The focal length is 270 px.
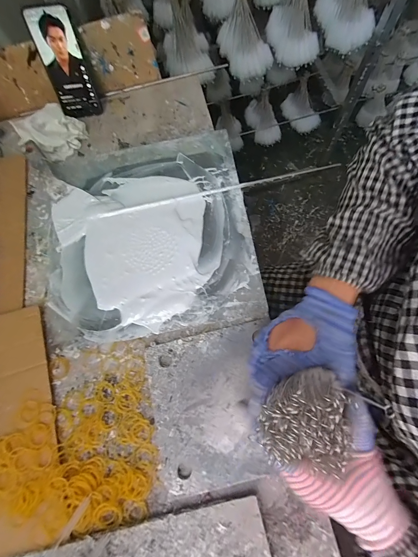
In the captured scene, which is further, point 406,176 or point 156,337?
point 156,337

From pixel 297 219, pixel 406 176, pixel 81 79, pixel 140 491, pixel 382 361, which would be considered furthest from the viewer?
pixel 297 219

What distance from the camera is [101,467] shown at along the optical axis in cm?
37.5

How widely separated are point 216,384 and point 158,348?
99 millimetres

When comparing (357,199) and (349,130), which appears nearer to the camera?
(357,199)

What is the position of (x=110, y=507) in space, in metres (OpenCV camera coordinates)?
(-0.124, 0.290, 0.360)

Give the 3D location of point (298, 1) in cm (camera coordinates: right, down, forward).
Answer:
(21.4, -65.9, 61.6)

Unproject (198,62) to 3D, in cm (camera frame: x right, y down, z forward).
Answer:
(-2.4, -54.3, 66.5)

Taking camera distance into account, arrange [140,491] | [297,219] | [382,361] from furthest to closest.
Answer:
1. [297,219]
2. [140,491]
3. [382,361]

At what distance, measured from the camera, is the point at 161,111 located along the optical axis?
1.737 ft

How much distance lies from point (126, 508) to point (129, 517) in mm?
10

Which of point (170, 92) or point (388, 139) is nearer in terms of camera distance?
point (388, 139)

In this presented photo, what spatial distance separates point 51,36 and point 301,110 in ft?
3.074

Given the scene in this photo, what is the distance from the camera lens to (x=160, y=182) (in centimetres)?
47.8

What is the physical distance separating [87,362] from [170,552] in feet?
0.841

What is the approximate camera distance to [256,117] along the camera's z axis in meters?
1.065

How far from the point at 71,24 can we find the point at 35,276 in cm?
41.2

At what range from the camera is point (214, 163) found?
1.588ft

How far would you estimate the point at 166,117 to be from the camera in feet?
1.725

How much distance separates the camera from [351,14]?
0.652 metres

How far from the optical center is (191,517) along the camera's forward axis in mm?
346

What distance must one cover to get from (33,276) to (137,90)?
1.348ft

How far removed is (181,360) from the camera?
40.1 centimetres
